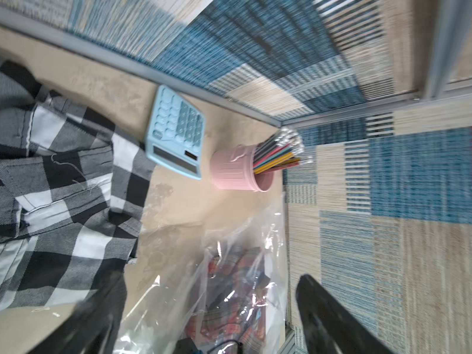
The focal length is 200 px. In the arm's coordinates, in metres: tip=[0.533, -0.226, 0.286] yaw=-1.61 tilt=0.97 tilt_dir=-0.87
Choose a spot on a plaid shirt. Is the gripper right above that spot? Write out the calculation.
Plaid shirt: pixel (45, 175)
Spot straight below the gripper: (88, 232)
Offset right in the image ≈ -0.046 m
Offset up in the image ≈ 0.063 m
Image right, in the arm's axes = (cos(yaw), sin(yaw)) = (cos(-1.61), sin(-1.61)) = (-0.039, -0.999)
Image up, in the arm's axes = (-sin(yaw), cos(yaw)) = (0.999, -0.039)
Move = offset right × image right + offset up × image up = -0.046 × (-0.039, -0.999) + 0.063 × (0.999, -0.039) = (0.065, 0.043) m
Goal = tip + move = (0.533, -0.226) + (0.065, 0.043) = (0.598, -0.183) m
Length of the move = √(0.065² + 0.043²) = 0.078 m
Lined up (within 0.02 m)? 0.078 ≥ 0.02, so no
